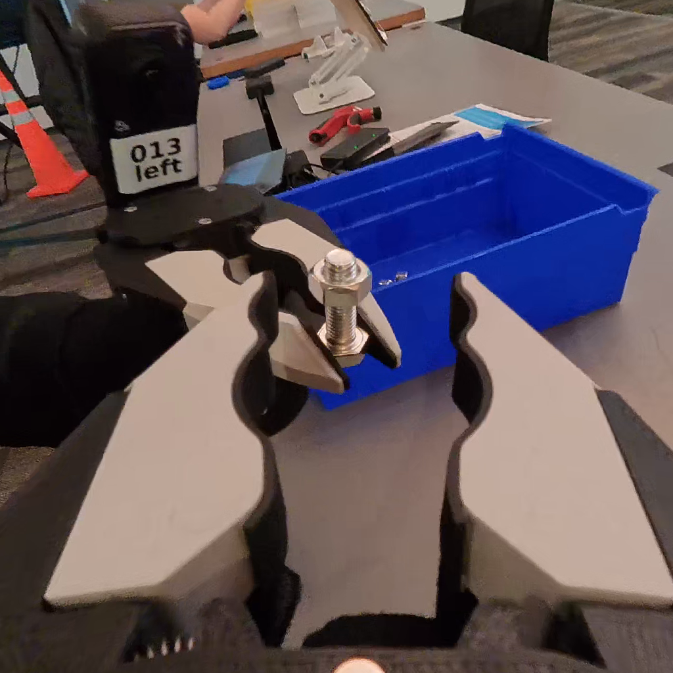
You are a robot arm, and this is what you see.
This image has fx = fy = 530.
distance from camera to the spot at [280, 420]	27 centimeters
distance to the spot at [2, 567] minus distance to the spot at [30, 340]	-28 centimeters
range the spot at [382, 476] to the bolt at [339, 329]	22 centimeters
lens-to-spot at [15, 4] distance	309 centimeters
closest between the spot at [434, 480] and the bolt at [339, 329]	the bolt at [339, 329]
